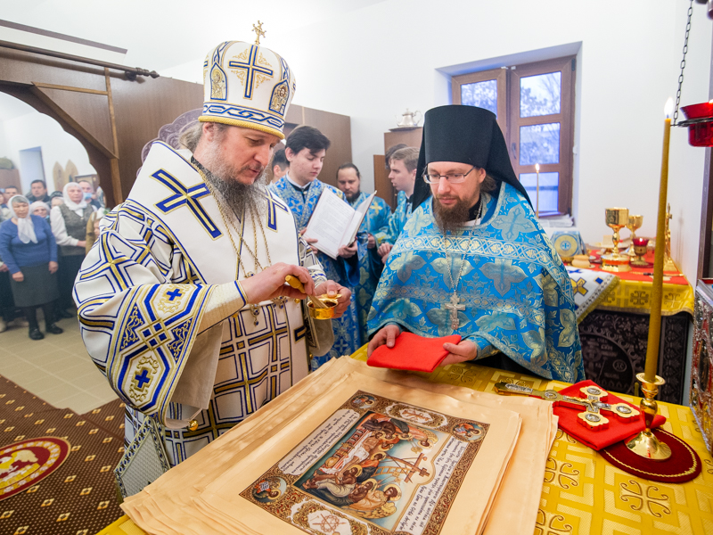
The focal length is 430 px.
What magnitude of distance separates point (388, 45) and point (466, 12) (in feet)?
4.15

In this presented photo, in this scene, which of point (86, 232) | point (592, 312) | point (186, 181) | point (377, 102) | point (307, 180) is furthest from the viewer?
point (377, 102)

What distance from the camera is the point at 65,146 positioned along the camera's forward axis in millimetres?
4601

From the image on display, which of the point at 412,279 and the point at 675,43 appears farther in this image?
the point at 675,43

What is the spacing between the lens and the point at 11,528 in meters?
2.72

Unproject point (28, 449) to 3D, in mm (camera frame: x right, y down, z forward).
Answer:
(-2603, 1448, 3548)

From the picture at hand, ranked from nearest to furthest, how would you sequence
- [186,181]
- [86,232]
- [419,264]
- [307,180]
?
1. [186,181]
2. [419,264]
3. [307,180]
4. [86,232]

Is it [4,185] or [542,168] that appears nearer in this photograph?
[4,185]

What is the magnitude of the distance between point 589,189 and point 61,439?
582cm

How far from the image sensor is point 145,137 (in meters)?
4.42

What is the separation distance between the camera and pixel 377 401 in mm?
1271

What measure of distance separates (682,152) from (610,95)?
205 centimetres

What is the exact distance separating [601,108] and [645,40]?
2.44 feet

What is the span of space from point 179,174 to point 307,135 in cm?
240

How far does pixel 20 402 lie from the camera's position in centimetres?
435

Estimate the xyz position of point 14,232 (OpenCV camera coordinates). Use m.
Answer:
(-3.60, -0.37, 4.72)

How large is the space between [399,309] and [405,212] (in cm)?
244

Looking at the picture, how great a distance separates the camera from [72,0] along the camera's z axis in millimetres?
4579

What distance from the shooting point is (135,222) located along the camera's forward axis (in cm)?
154

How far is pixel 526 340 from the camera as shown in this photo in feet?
5.45

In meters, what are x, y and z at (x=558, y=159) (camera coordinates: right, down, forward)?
(2.66, -1.43, 5.62)

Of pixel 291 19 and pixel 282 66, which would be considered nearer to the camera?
pixel 282 66

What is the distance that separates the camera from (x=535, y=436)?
1.06m
